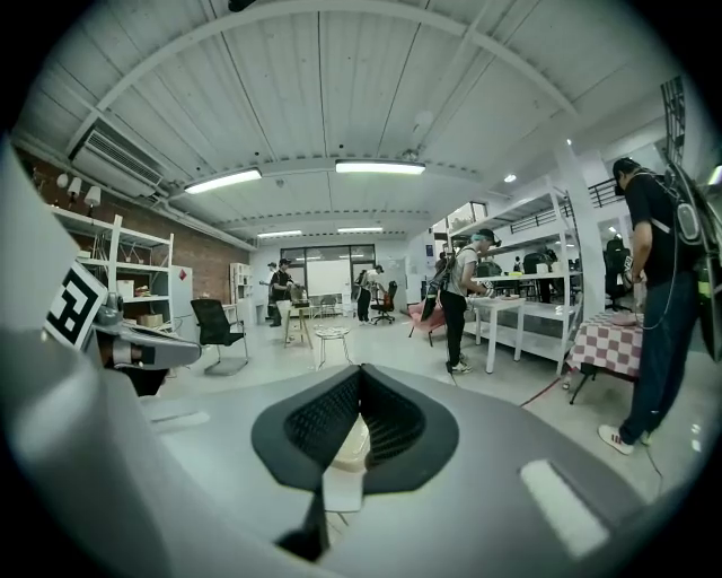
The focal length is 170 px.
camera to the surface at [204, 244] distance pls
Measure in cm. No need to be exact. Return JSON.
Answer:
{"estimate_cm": 306}
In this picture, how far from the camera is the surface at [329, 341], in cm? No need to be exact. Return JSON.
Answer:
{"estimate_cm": 297}
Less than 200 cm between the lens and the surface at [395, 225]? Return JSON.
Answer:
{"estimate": false}
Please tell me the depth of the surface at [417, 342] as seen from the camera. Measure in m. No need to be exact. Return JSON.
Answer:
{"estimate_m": 2.59}
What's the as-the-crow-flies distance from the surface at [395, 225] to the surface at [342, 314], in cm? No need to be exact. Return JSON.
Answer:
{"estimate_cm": 296}
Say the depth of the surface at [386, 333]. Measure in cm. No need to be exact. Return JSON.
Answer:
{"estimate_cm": 323}
